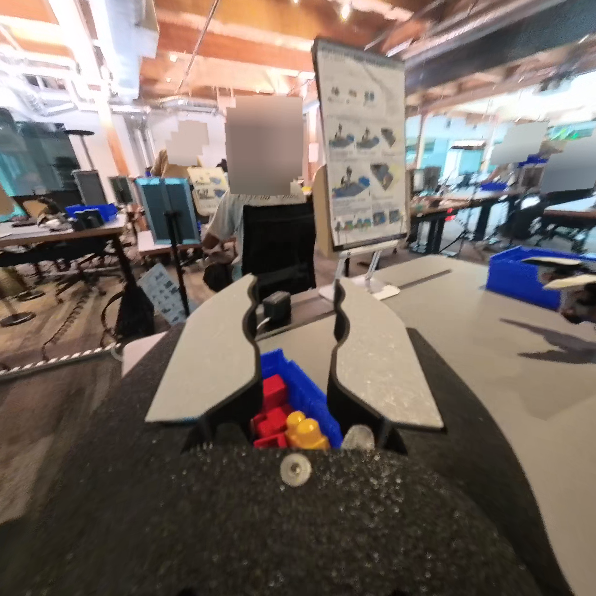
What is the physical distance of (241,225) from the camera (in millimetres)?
1271

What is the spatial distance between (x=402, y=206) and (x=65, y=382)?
208.0 centimetres

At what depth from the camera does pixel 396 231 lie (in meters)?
0.75

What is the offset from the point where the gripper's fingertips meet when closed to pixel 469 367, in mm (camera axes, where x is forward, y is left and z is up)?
(340, -332, -144)

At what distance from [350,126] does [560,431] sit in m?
0.71

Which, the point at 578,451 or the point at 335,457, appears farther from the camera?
the point at 578,451

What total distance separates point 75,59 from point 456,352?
6.19 meters

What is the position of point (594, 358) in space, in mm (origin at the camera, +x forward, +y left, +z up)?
(489, -581, -119)

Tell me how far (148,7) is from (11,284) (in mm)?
3309

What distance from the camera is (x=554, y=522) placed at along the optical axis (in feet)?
0.88

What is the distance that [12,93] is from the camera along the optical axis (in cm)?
421.5

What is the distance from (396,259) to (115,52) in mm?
4455

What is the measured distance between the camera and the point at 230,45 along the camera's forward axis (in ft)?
13.84

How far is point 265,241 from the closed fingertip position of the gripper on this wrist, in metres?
1.21

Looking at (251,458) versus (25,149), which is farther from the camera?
(25,149)

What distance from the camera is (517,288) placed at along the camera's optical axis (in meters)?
0.72

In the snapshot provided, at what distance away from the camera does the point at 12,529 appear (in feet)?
2.73

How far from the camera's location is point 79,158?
4.87 m

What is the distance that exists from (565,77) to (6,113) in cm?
1007.6

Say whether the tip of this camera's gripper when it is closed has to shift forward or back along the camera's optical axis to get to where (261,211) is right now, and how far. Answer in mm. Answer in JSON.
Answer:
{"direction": "forward", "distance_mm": 1049}

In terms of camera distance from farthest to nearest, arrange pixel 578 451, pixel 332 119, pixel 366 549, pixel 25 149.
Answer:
pixel 25 149 → pixel 332 119 → pixel 578 451 → pixel 366 549

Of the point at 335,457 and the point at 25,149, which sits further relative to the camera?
the point at 25,149

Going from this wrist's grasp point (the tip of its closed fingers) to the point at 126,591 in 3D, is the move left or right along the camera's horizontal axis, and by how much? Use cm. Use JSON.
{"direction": "left", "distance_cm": 2.4}

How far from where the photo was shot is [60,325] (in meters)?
2.21

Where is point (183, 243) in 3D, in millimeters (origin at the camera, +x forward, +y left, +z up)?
(1262, 577, 275)

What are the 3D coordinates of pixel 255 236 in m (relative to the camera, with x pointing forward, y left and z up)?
(1.261, 0.212, 0.309)

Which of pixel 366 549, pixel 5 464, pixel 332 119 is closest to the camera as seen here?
pixel 366 549
